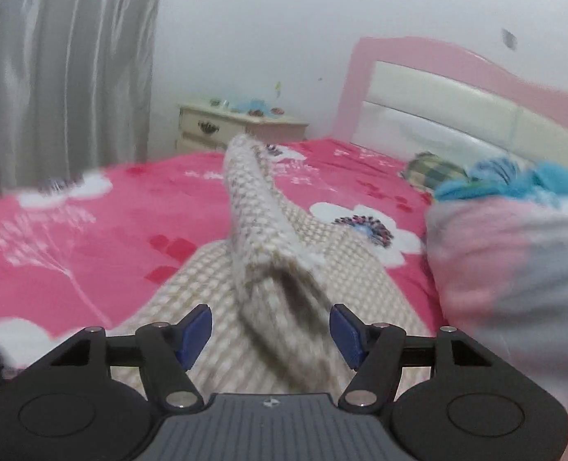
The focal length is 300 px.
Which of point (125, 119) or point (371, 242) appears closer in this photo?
point (371, 242)

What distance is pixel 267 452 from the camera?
4.2cm

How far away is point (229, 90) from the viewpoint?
1433mm

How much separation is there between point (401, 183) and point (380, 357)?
2.943 feet

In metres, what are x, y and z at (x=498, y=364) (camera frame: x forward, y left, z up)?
(0.061, -0.057, -0.035)

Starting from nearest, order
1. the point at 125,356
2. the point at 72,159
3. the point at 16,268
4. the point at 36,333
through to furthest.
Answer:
the point at 125,356 < the point at 36,333 < the point at 16,268 < the point at 72,159

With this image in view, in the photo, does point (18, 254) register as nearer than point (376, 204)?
Yes

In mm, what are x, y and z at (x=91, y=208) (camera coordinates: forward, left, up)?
(403, 293, 34)

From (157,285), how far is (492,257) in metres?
0.327

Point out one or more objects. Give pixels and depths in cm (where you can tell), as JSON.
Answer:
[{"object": "grey curtain", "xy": [49, 59], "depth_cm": 84.5}, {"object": "cream nightstand", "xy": [233, 128]}, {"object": "garment", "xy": [270, 239]}, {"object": "pink headboard", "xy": [439, 75], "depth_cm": 96.0}]

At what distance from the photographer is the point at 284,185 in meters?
0.672

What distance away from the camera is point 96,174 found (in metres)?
0.521

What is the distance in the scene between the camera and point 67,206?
39.3 cm

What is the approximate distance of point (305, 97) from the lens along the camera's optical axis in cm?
131.3

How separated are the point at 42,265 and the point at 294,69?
1.337 m

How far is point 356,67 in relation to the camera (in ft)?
3.775

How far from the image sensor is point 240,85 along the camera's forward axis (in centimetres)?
141.9

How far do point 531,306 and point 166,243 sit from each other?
1.271ft
